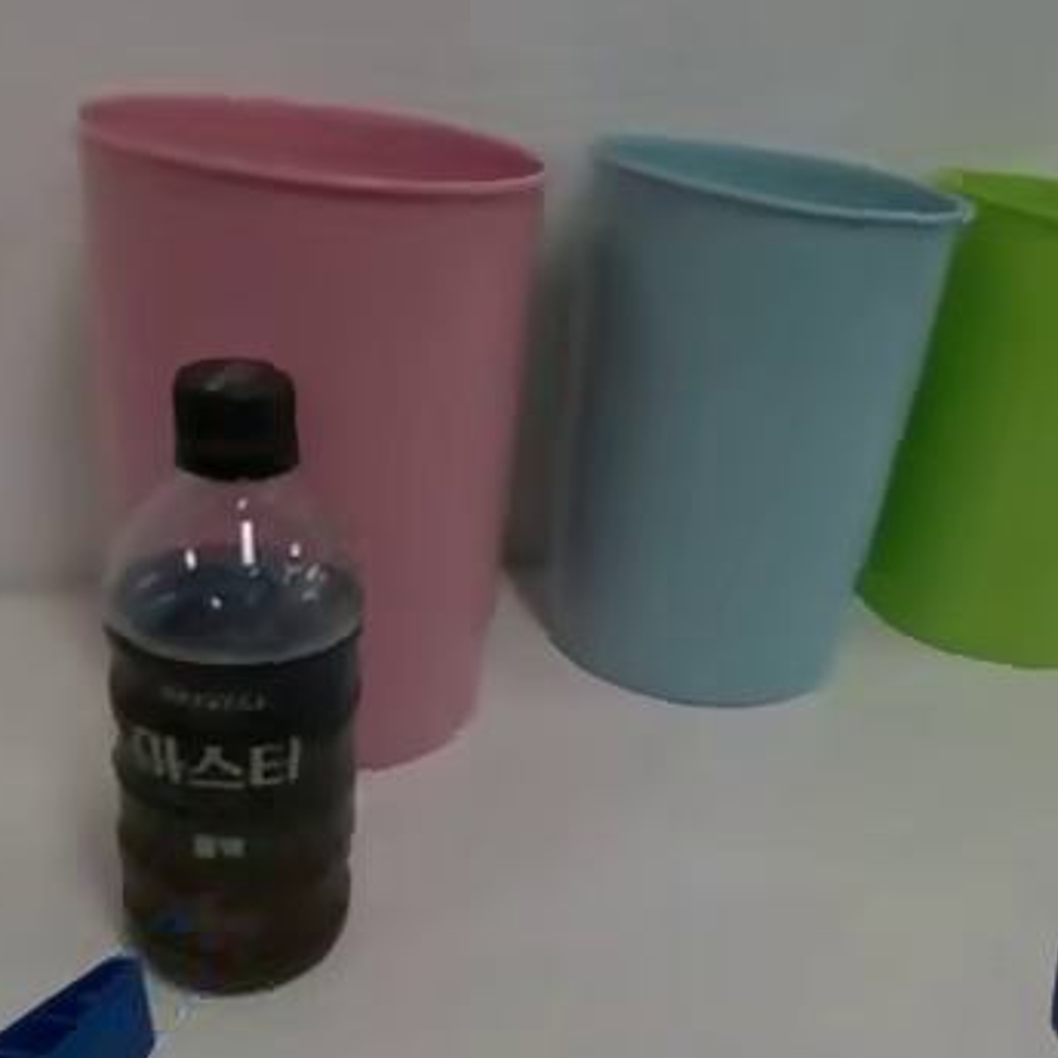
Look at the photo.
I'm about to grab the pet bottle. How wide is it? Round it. About 7 centimetres.
